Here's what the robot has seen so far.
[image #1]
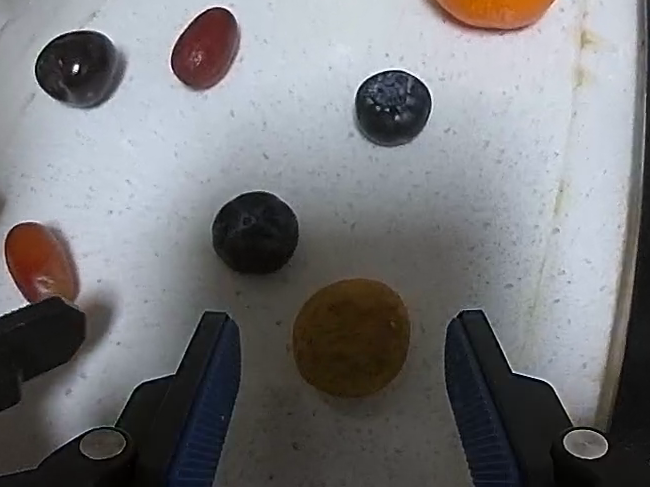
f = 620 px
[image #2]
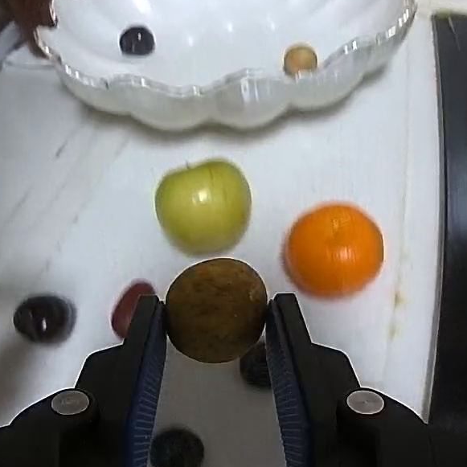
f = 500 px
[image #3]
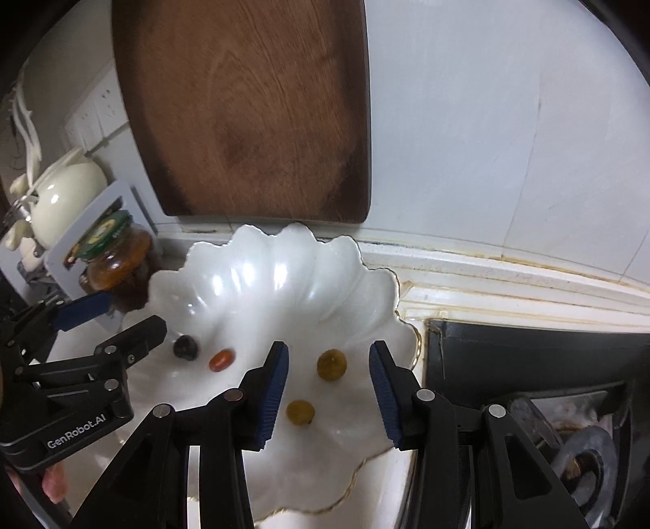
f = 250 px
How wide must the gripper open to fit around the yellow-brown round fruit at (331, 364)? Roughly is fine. 26 millimeters.
